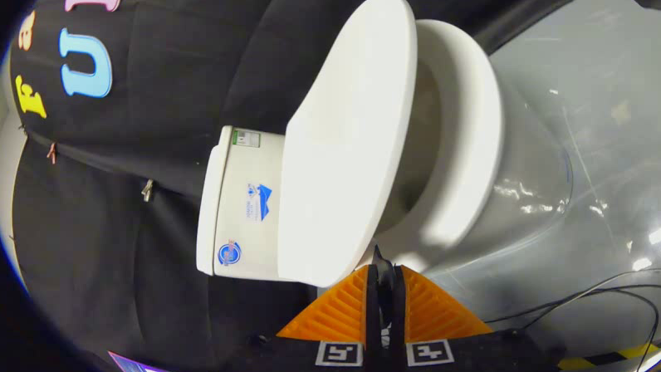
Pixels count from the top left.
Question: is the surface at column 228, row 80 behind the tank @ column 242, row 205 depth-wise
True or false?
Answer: true

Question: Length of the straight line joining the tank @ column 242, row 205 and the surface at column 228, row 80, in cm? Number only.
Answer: 44.7

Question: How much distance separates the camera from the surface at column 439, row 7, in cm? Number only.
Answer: 47.1

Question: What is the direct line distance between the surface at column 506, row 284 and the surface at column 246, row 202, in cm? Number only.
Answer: 61.9

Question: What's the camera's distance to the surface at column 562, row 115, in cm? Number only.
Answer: 39.6

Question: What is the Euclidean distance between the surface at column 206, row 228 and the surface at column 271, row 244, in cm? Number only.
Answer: 14.7

